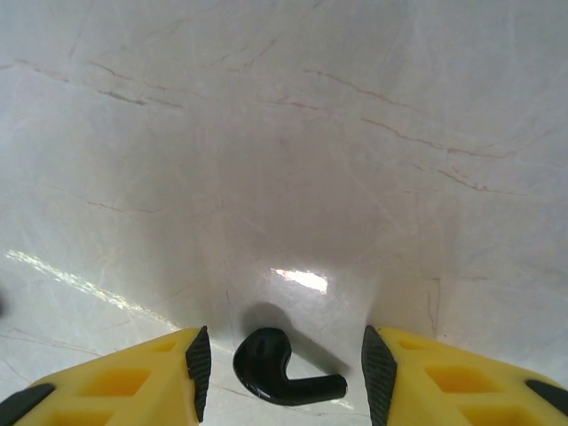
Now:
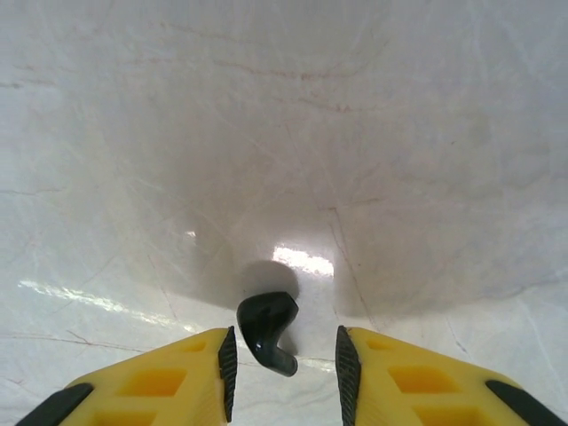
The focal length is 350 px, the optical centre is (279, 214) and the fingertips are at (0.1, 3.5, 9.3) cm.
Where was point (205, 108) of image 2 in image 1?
[337, 161]
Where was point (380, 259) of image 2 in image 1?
[467, 334]
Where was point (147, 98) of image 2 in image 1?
[279, 140]
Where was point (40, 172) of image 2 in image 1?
[137, 191]
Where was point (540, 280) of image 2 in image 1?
out of view
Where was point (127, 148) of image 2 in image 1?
[239, 184]
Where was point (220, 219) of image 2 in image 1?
[316, 269]
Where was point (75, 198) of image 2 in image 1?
[167, 223]
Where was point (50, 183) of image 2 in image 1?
[144, 203]
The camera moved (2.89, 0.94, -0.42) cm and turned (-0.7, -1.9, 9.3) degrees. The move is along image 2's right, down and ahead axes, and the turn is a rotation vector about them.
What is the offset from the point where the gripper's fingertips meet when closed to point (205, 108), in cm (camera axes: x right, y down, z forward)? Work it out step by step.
Match in image 1: (337, 161)
Lens distortion: small
Corrected for the turn = (337, 161) rotated by (0.7, 1.9, -9.3) degrees = (339, 147)
Shift in x = 339 − 205 = 134 px
Pixels from centre = 339 − 279 = 60 px
Depth = (focal length × move right − pixels from centre × move ahead) / shift = (350 × 2.89 − 60 × (-0.42)) / 134 = (1011.5 − (-25.2)) / 134 = 1036.7 / 134 = 7.7 cm
Right of the camera = (x − centre x) × depth / focal length = (205 − 279) × 7.7 / 350 = -1.6 cm
Down from the camera = (y − centre y) × depth / focal length = (108 − 214) × 7.7 / 350 = -2.3 cm
From the fingertips = (right, down, depth) − fingertips = (-1.6, -2.3, 7.7) − (0.1, 3.5, 9.3) = (-1.7, -5.8, -1.6) cm
If I closed now, would that point be between the fingertips? no
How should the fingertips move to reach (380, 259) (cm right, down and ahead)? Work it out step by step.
Match in image 1: (467, 334)
Lens distortion: small
Corrected for the turn = (467, 334) rotated by (0.7, 1.9, -9.3) degrees = (498, 298)
Shift in x = 498 − 380 = 118 px
Pixels from centre = 498 − 279 = 219 px
Depth = (focal length × move right − pixels from centre × move ahead) / shift = (350 × 2.89 − 219 × (-0.42)) / 118 = (1011.5 − (-91.98)) / 118 = 1103.48 / 118 = 9.4 cm
Right of the camera = (x − centre x) × depth / focal length = (380 − 279) × 9.4 / 350 = 2.7 cm
Down from the camera = (y − centre y) × depth / focal length = (259 − 214) × 9.4 / 350 = 1.2 cm
From the fingertips = (right, down, depth) − fingertips = (2.7, 1.2, 9.4) − (0.1, 3.5, 9.3) = (2.6, -2.3, 0.1) cm
If I closed now, would that point be between the fingertips? no
